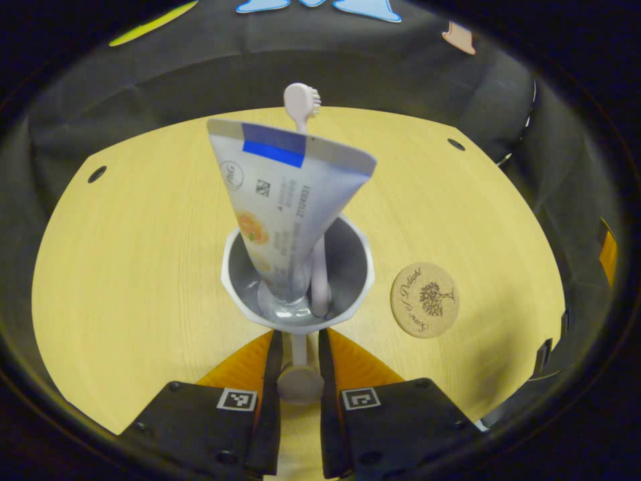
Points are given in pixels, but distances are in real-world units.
Query: What is the distance between point (230, 349) and point (372, 200), measured point to point?
Result: 291 mm.
Query: What is the distance between point (294, 271) and point (411, 141), measured point to point?
Result: 504 mm.
Query: What is the distance between point (429, 166) and point (302, 306), measured point to point?
Result: 418 mm.
Query: Tell me the distance from the camera to point (230, 349).
Result: 182 mm.
Query: What's the z-distance of point (372, 200) from the camera?
Result: 310 mm.
Query: 800 mm: is point (411, 141) farther than that from the camera?
Result: No.
Query: I'd like to know which is nearer the camera: point (302, 306) or point (429, 166).
Result: Point (302, 306).
Query: what depth is point (294, 271) at
Result: 102 mm.
